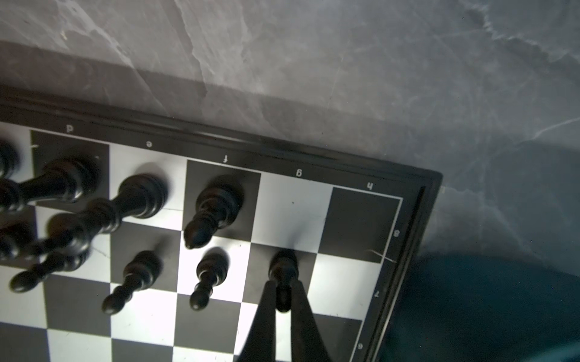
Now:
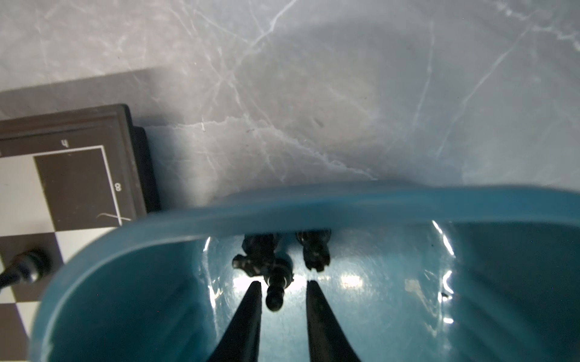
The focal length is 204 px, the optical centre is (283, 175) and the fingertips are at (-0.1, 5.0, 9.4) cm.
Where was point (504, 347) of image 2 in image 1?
out of view
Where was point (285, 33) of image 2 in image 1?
[542, 144]
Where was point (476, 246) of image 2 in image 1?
out of view
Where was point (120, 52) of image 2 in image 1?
[406, 108]
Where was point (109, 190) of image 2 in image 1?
[387, 234]
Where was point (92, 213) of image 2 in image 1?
[360, 247]
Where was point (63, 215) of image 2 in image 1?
[332, 242]
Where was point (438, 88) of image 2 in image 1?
out of view
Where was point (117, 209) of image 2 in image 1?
[386, 250]
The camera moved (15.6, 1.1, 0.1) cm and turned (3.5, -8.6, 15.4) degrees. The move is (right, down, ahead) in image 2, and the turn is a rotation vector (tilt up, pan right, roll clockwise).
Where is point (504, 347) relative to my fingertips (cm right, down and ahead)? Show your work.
In image 1: out of view, so can't triangulate
Depth ≈ 8.8 cm
Right of the camera ≈ 9.5 cm
Down from the camera ≈ 7.0 cm
From the fingertips = (right, down, depth) - fingertips = (9.5, 7.0, 8.8) - (-0.1, 5.0, 9.4) = (9.6, 2.0, -0.6) cm
Would the fingertips close on that exact spot? no
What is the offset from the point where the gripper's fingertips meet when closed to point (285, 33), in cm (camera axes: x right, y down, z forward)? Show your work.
In image 1: (542, 144)
Lens distortion: small
Corrected for the turn = (542, 144) rotated by (-3.5, 8.6, -15.4) degrees = (612, 64)
Shift in x = 612 - 285 = 327 px
Pixels from centre = 612 - 283 = 329 px
Depth = (focal length × move right - pixels from centre × move ahead) / shift = (204 × 15.6 - 329 × 0.1) / 327 = (3182.4 - 32.9) / 327 = 3149.5 / 327 = 9.6 cm
Right of the camera ≈ 0.1 cm
Down from the camera ≈ -6.3 cm
From the fingertips = (right, down, depth) - fingertips = (0.1, -6.3, 9.6) - (-0.1, 5.0, 9.4) = (0.2, -11.3, 0.2) cm
Would the fingertips close on that exact spot? no
